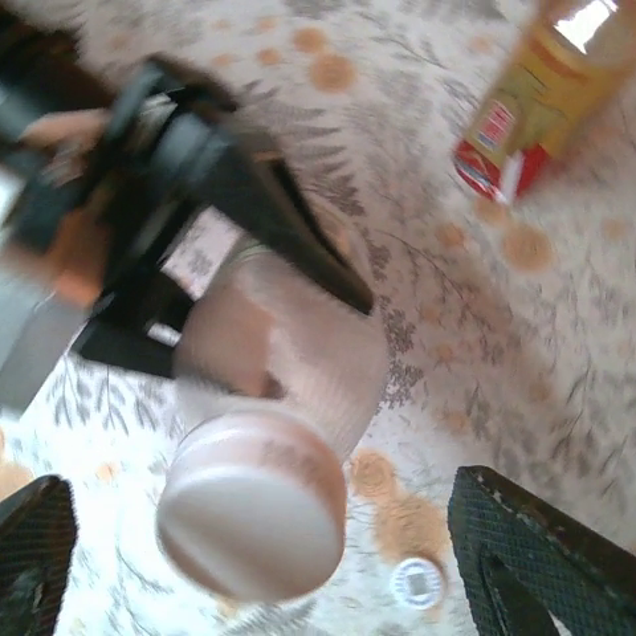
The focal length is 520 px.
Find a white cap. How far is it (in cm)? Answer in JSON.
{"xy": [253, 500], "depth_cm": 9.9}
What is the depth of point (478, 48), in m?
0.437
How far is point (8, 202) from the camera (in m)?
0.101
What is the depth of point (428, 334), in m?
0.364
